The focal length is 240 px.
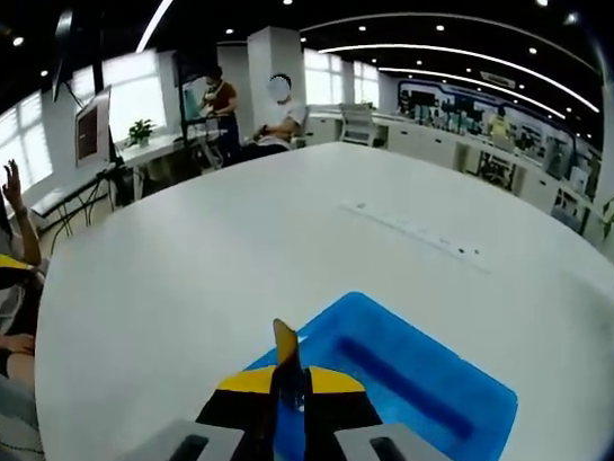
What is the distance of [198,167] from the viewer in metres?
2.02

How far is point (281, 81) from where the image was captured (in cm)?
183.4

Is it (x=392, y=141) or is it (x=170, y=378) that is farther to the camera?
(x=392, y=141)

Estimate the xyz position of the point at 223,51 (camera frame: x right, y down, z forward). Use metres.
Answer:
(-1.361, -3.206, 3.133)

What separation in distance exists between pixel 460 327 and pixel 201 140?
83.17 inches

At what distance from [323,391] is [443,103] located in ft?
17.49

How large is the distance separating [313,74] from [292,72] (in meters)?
1.27

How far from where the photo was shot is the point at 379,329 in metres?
0.17

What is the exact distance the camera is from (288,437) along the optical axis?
116 mm

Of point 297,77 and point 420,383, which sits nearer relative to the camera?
point 420,383

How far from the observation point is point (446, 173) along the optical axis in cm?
70.3

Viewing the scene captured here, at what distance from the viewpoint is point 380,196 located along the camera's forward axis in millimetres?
493

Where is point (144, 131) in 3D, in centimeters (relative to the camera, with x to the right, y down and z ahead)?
(-186.9, -123.2, 216.7)

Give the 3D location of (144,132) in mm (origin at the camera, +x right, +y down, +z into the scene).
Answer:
(-1869, -1217, 2170)

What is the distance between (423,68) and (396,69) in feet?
2.45

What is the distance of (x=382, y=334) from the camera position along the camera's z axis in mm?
169

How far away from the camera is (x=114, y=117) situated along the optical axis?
247.8cm

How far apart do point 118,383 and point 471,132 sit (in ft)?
17.46

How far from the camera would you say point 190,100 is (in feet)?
4.39

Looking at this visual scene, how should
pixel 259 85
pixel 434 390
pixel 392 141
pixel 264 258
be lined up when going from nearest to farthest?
pixel 434 390
pixel 264 258
pixel 392 141
pixel 259 85

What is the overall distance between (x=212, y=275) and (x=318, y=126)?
2.96 meters

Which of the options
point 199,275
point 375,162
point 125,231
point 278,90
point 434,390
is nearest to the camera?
point 434,390

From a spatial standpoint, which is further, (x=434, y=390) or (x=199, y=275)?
(x=199, y=275)
